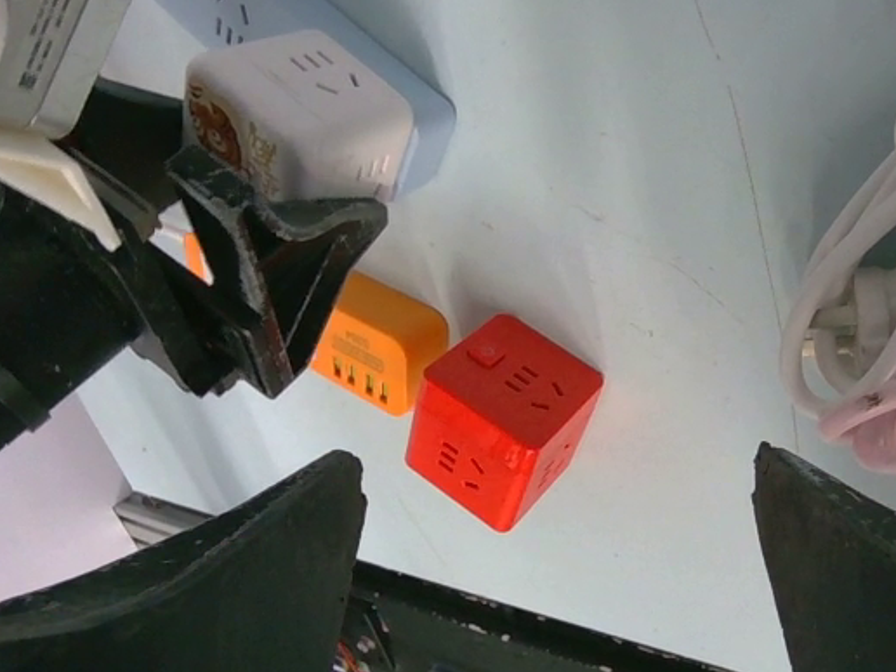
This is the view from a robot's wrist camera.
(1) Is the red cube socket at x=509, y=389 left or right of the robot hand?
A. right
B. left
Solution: B.
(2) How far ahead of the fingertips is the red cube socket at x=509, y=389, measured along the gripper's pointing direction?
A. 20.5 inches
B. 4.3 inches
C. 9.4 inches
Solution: B.
